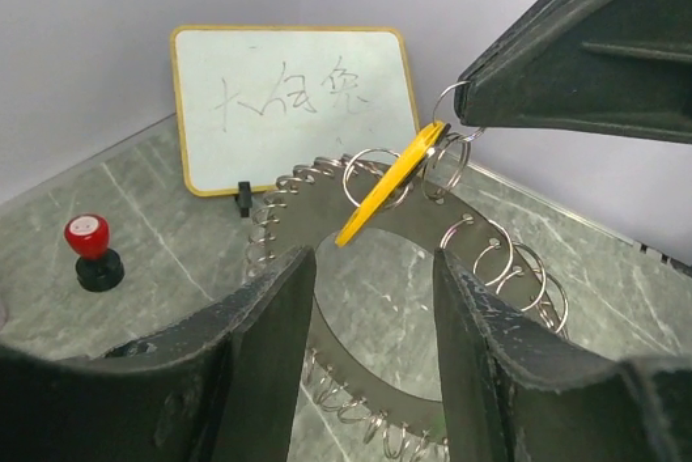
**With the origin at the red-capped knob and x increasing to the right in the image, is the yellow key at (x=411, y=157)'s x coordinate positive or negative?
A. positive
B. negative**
A

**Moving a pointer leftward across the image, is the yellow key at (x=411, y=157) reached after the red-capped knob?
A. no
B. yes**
A

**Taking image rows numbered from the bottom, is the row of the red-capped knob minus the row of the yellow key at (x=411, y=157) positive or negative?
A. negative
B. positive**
A

